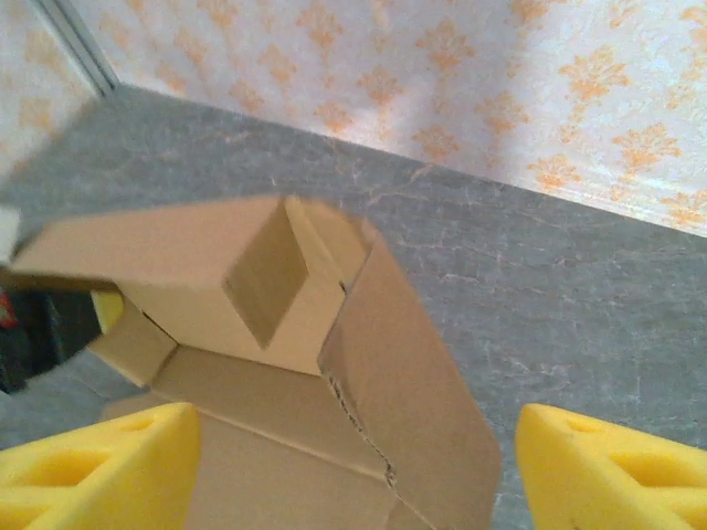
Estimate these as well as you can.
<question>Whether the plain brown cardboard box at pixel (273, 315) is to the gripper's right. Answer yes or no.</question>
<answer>no</answer>
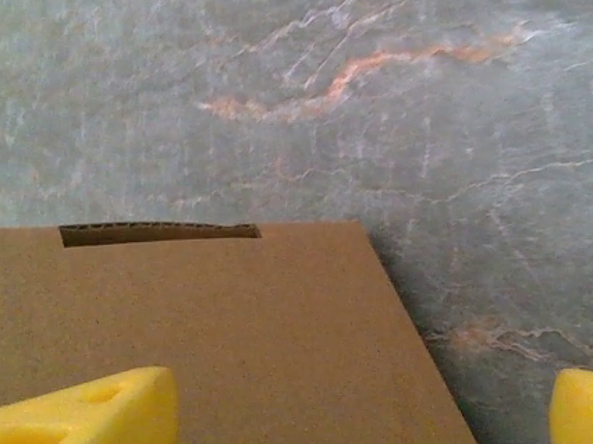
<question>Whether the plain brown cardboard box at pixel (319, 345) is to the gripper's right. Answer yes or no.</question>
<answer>no</answer>
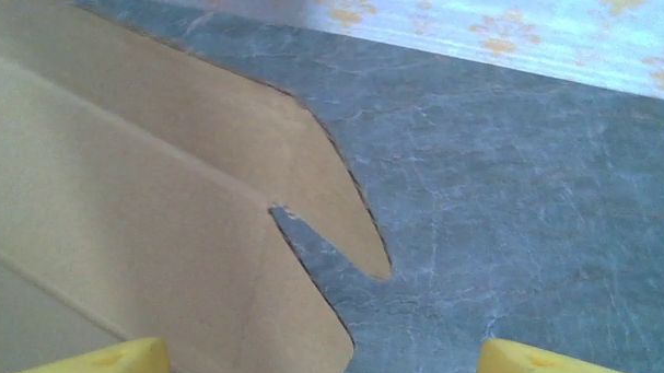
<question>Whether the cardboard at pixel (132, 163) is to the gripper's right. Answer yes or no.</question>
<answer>no</answer>
